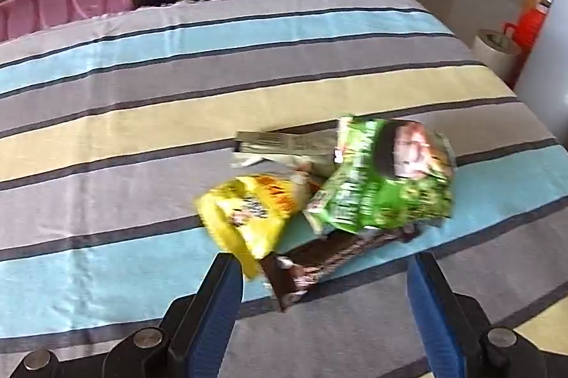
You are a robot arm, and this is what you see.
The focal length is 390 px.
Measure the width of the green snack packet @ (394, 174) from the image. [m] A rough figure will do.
0.05 meters

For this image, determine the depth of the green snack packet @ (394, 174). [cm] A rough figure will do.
18 centimeters

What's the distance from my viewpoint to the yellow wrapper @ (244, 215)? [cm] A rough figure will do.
18 centimeters

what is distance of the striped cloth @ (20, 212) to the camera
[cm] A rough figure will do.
17 centimeters

